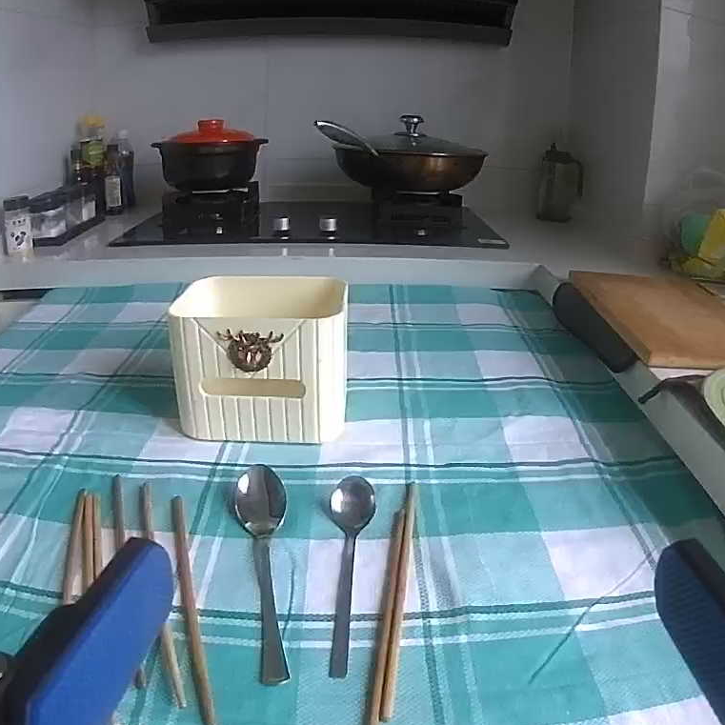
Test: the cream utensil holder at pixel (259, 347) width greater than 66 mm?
Yep.

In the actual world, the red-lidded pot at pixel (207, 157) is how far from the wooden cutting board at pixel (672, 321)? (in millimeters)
913 mm.

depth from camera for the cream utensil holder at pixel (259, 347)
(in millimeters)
498 mm.

